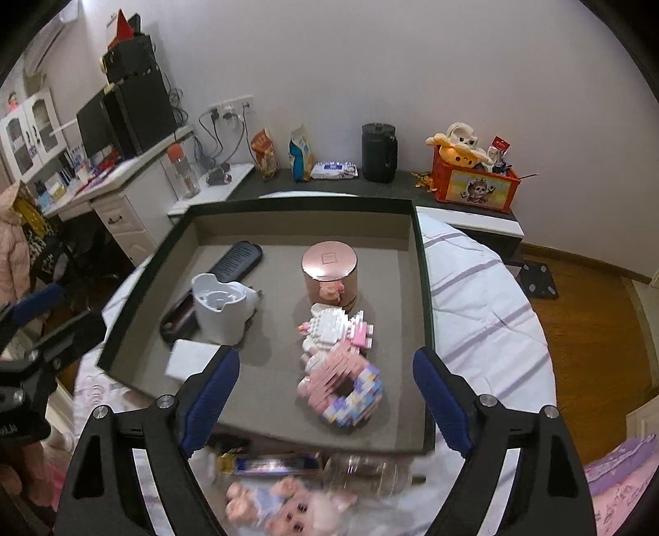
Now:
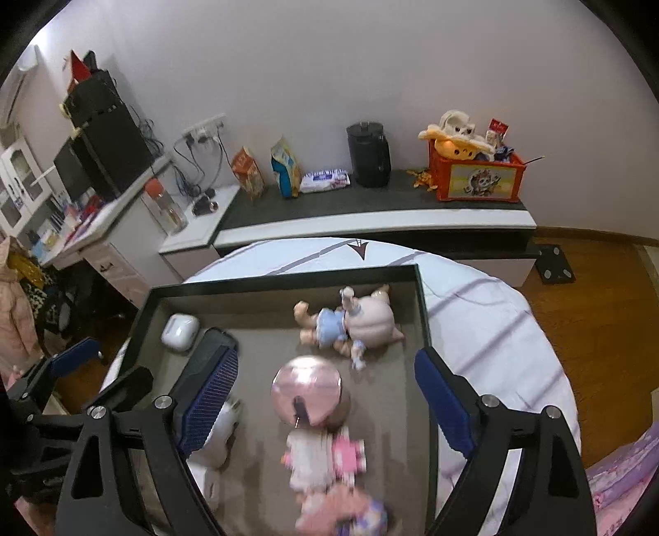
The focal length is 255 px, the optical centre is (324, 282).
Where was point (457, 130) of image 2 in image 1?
[461, 140]
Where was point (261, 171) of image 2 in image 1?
[276, 154]
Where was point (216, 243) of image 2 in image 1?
hidden
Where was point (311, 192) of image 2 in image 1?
[321, 179]
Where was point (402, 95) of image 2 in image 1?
[417, 104]
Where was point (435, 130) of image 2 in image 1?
[441, 137]
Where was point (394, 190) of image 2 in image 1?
[397, 187]
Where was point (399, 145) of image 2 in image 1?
[407, 149]
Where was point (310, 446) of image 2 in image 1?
[325, 311]
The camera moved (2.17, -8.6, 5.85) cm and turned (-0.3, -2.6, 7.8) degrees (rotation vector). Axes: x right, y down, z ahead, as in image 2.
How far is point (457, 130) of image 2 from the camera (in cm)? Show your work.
Same point in image 1: (461, 140)
Lens distortion: too large to triangulate
Depth by eye ≈ 58.3 cm
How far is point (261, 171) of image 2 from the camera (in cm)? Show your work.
Same point in image 1: (276, 154)
Lens distortion: too large to triangulate
Depth by eye ≈ 101.1 cm
